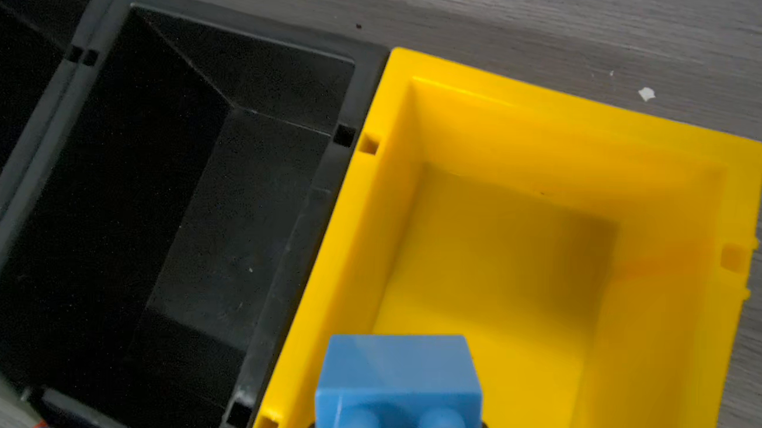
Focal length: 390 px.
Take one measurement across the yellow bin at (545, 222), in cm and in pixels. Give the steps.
Real size ≈ 11.9 cm
Edges: (308, 283), (728, 358)
Apparent size = √((728 − 308)² + (358 − 283)²) = 427 px
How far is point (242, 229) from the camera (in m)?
0.213
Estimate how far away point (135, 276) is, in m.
0.200
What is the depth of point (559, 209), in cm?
19.4
